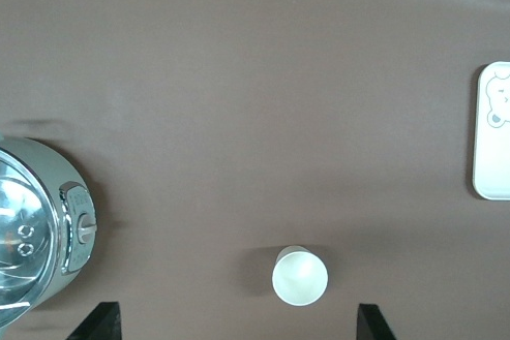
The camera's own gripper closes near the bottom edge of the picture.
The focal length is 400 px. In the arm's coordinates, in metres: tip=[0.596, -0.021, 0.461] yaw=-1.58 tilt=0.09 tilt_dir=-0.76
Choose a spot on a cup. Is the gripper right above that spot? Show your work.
Cup: pixel (298, 273)
Spot straight below the gripper: (239, 208)
Offset right in the picture ~ 0.082 m
Offset up in the picture ~ -0.088 m
Picture right, in the arm's axes = (cos(yaw), sin(yaw)) = (cos(-1.58), sin(-1.58)) = (-0.009, -1.000)
Picture up, in the arm's axes = (-sin(yaw), cos(yaw)) = (1.000, -0.009)
Move = offset right * picture right + offset up * picture up = 0.082 * (-0.009, -1.000) + (-0.088) * (1.000, -0.009) = (-0.089, -0.081) m
New position = tip + move = (0.596, -0.021) + (-0.089, -0.081) = (0.507, -0.102) m
Distance to move = sqrt((-0.089)**2 + (-0.081)**2) = 0.120 m
Lined up (within 0.02 m)? 0.120 >= 0.02, so no
